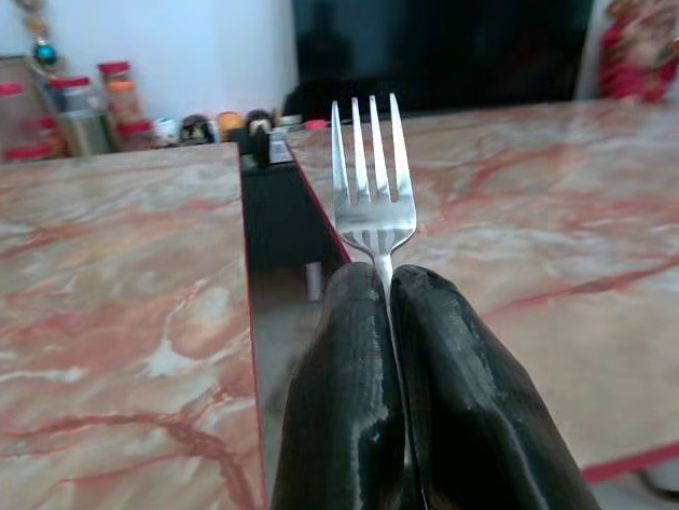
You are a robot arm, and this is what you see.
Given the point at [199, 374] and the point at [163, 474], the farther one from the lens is the point at [199, 374].
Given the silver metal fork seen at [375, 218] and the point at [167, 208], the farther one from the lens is the point at [167, 208].
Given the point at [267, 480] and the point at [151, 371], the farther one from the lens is the point at [151, 371].
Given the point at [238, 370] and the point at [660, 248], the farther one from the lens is the point at [660, 248].
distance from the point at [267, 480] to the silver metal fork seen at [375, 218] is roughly 7.1in
